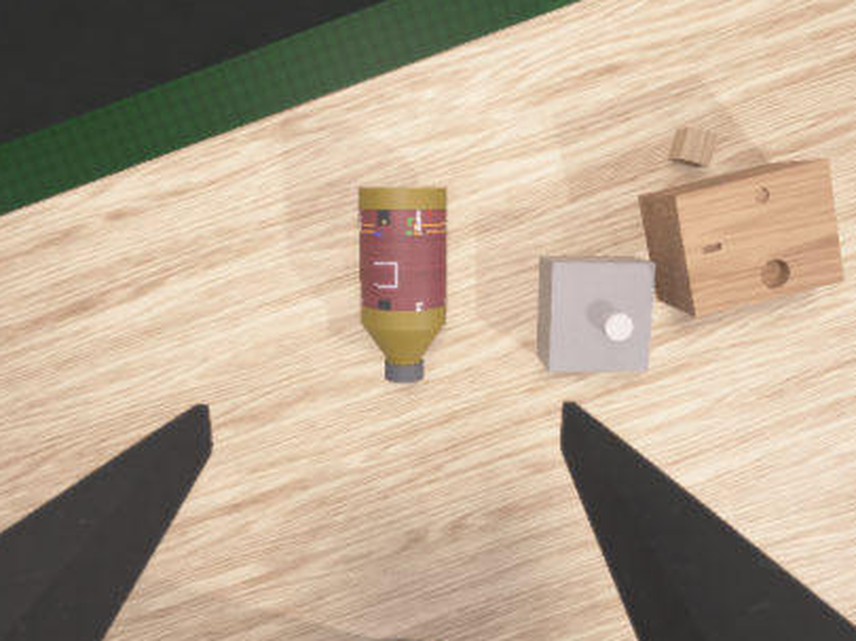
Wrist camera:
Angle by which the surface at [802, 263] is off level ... 0°
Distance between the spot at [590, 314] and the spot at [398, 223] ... 16 cm
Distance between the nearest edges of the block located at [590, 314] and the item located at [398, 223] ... 8 cm
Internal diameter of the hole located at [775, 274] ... 2 cm
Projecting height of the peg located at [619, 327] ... 1 cm
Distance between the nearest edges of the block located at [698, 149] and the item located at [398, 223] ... 17 cm
